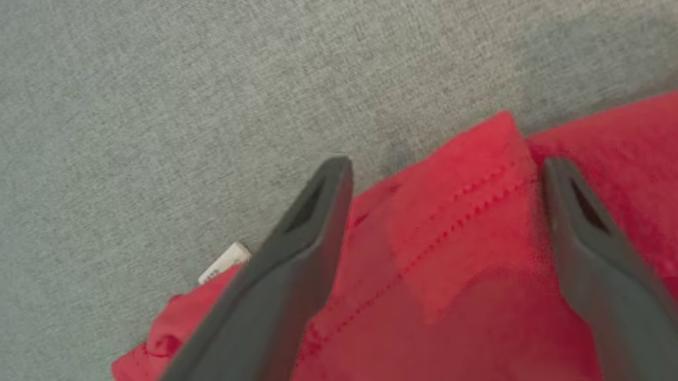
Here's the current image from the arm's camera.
How far does the point at (108, 34) lie from the point of view of this shot? Measure in mm.
178
Estimate depth: the point at (35, 263). Measure in mm.
224
For this image, is the point at (334, 141) less than 80 millimeters away from the camera?
No
How far is the point at (250, 249) away from the point at (522, 25)? Measure in mm.
110
quick q: the point at (478, 43) farther from cam than the point at (66, 94)?
No
I want to know how far the point at (250, 249) is from the camera. Measure in mm.
166
How far off is the point at (522, 25) from whoever took this picture? Measure in mm.
111
I'd like to know the distance between the point at (478, 43) and the point at (108, 34). Measure in mm.
132
